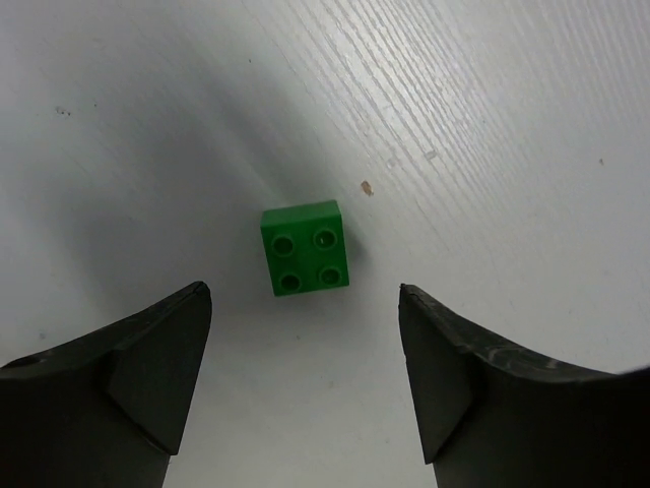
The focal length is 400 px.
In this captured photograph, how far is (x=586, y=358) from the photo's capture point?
21.2 cm

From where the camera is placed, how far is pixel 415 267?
7.25 inches

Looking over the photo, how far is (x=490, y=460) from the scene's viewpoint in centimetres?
7.2

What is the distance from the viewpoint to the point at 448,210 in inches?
6.86

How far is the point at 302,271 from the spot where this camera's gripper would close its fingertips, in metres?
0.01

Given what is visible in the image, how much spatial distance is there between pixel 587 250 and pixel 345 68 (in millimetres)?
140

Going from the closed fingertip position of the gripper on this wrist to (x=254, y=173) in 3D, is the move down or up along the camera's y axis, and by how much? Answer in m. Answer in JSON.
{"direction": "up", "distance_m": 0.047}

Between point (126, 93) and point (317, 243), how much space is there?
9.1cm

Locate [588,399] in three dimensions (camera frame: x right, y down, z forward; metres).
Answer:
(0.031, 0.017, 0.045)

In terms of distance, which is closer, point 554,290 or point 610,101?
point 610,101

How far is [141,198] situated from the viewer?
164 mm

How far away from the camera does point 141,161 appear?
0.518 ft

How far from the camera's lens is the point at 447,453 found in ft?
0.30

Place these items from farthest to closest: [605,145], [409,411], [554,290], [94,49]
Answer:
[409,411] > [554,290] > [605,145] > [94,49]

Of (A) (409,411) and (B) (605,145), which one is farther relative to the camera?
(A) (409,411)

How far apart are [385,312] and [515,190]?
3.15 inches

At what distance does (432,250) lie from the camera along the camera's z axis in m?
0.18

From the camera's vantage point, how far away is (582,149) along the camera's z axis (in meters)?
0.17

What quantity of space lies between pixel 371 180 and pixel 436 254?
0.05 metres

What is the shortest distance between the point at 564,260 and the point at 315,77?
0.14 metres

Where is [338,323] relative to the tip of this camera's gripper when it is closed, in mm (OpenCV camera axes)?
(16, 20, 44)

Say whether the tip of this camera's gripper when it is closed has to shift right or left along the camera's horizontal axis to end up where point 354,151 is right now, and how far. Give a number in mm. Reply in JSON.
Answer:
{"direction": "right", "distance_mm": 21}

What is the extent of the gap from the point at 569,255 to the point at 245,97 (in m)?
0.16

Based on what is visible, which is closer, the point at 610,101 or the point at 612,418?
the point at 612,418

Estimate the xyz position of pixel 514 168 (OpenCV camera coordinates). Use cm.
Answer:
(8.4, -3.4, 16.8)

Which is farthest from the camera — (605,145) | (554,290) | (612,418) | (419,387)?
(554,290)

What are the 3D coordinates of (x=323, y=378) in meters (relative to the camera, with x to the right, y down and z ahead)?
(0.003, 0.068, 0.206)
